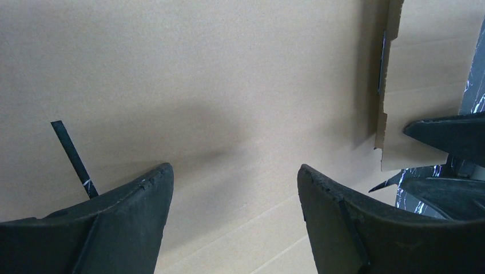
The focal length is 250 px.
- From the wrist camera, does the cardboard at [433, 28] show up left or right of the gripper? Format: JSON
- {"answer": "right"}
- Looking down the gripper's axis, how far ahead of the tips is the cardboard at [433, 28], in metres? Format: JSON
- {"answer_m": 0.093}
